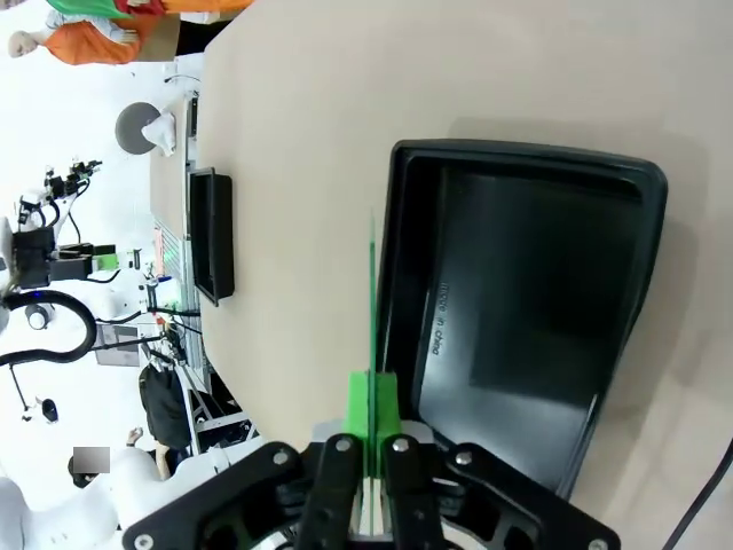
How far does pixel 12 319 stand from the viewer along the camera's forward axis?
2012mm

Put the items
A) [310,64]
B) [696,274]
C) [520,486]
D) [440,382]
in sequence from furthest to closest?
[310,64], [440,382], [696,274], [520,486]

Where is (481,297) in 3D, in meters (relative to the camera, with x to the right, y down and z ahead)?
(0.062, 0.006, 0.211)

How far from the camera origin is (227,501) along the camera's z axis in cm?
8.2

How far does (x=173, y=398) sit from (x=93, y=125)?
7.248ft

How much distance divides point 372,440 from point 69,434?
3.388 m

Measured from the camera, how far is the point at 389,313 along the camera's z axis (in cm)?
22.8

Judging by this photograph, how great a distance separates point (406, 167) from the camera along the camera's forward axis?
0.206 metres

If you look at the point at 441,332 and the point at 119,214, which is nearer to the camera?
the point at 441,332

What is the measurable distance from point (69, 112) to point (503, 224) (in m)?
3.351

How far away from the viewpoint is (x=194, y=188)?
594 millimetres

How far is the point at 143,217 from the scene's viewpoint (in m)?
2.828

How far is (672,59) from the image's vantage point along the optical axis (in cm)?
10.9

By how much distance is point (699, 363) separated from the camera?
0.119m

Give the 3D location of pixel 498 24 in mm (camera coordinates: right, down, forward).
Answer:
(69, -134, 172)

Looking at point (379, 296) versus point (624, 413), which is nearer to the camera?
point (624, 413)

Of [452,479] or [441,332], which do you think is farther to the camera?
[441,332]

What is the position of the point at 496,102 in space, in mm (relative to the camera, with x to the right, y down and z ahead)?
(66, -92, 184)

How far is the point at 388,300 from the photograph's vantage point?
22.6 cm

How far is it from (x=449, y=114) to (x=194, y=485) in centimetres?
73.7

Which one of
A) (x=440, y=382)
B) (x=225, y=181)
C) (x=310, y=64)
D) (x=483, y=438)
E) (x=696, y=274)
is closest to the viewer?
(x=696, y=274)

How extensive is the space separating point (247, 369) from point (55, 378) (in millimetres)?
2805

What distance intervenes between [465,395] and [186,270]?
5.233 feet
